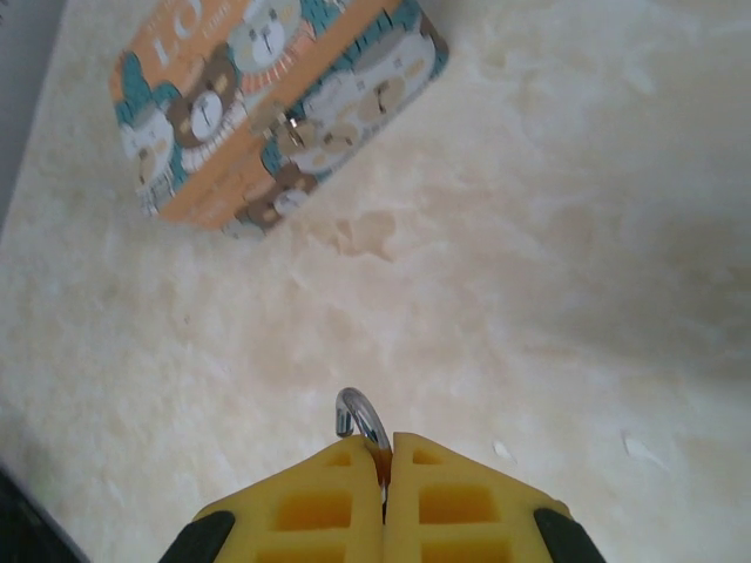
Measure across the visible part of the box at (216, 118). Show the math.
Physical size ≈ 16.6 cm
Edges: (116, 118), (392, 118)
Size in pixels = 392 - 116 = 276 px
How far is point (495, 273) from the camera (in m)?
0.212
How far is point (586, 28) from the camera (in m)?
0.207
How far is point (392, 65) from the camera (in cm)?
22.6
